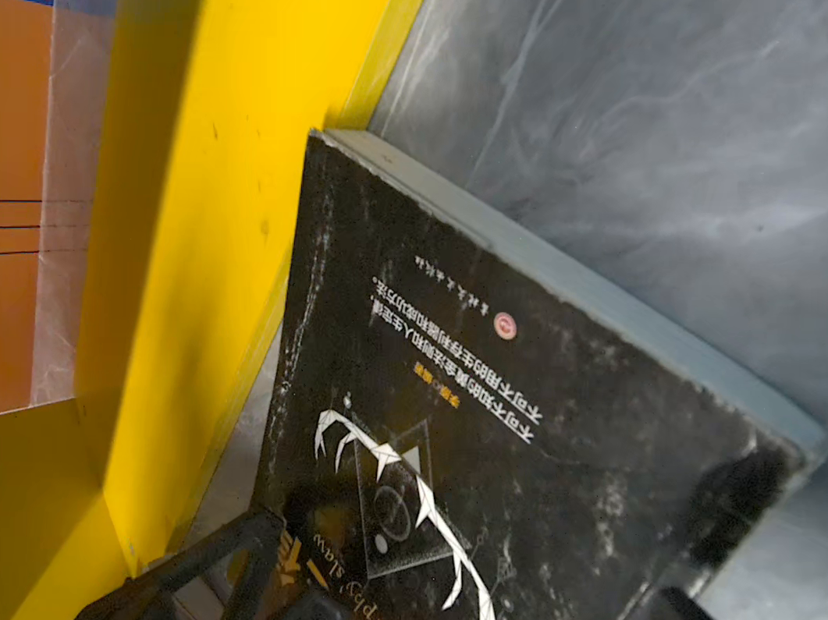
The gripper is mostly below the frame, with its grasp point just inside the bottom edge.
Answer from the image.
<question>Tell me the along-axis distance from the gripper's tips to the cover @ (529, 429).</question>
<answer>4 centimeters</answer>
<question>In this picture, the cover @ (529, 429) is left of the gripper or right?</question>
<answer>right</answer>
